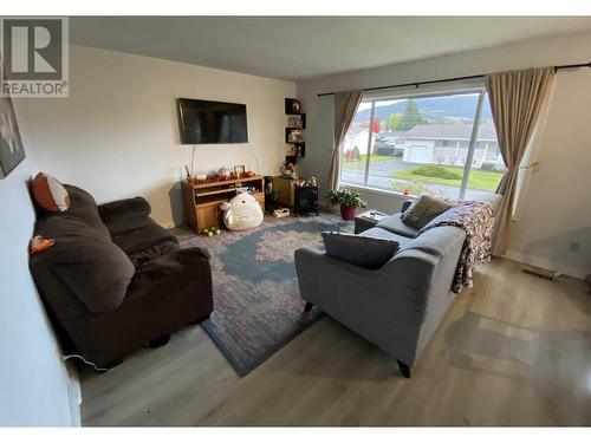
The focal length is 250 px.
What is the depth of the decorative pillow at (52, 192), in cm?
181.5
